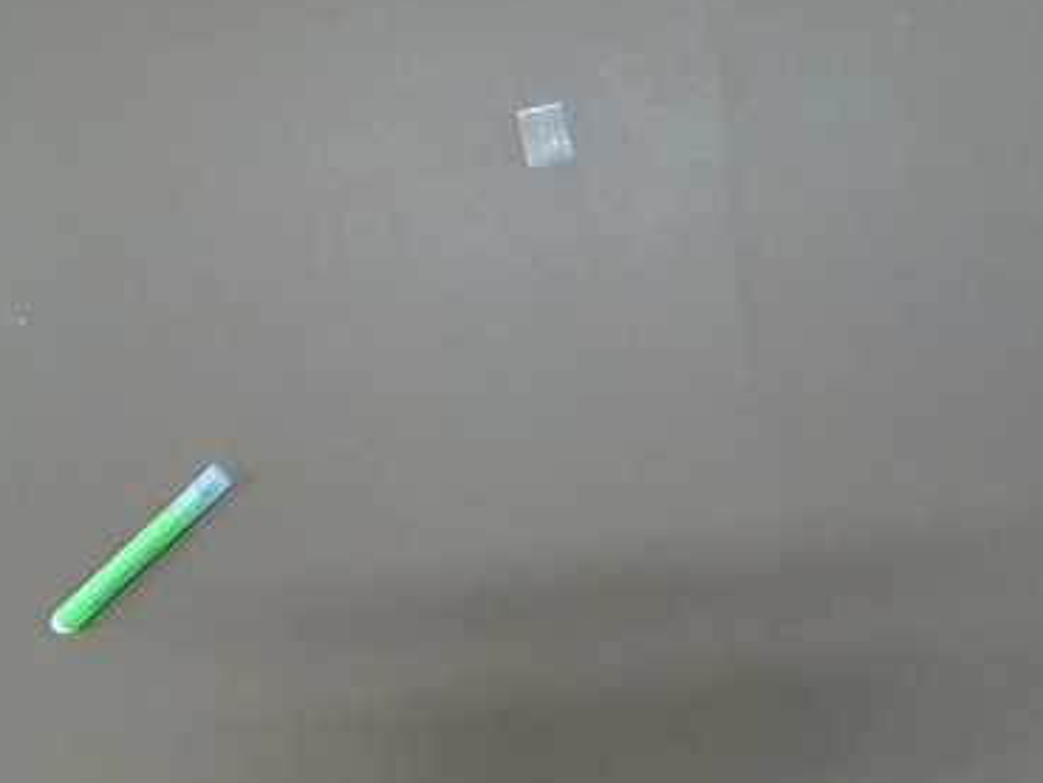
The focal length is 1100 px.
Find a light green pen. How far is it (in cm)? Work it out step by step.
Position in the image: (168, 524)
Endpoints: (54, 631), (224, 473)
Size in pixels = √((224 - 54)² + (631 - 473)²) = 232 px
Real size ≈ 13.4 cm
Distance = focal length · real size / size in pixels = 1100 · 13.4 / 232 = 63.5 cm
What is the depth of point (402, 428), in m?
0.590
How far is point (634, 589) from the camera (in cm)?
58.7
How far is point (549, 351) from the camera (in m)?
0.579
